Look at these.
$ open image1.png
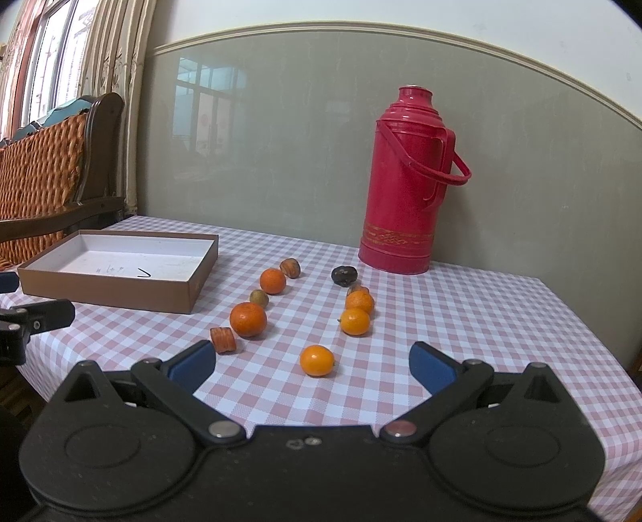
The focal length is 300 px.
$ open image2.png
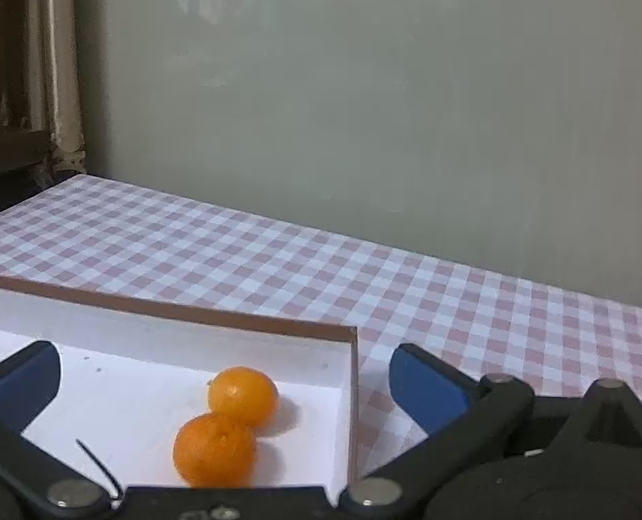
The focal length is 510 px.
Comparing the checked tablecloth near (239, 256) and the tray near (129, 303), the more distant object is the checked tablecloth.
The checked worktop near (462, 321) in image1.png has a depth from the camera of 15.8 inches.
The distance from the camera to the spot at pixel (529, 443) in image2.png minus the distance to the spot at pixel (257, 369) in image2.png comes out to -7.7 inches.
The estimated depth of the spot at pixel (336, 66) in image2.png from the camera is 18.3 inches.
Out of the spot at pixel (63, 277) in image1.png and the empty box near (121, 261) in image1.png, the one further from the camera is the empty box near (121, 261) in image1.png.
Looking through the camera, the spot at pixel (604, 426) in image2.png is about 3.3 inches away.
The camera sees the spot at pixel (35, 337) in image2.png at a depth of 11.6 inches.
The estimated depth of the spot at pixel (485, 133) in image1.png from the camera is 21.6 inches.
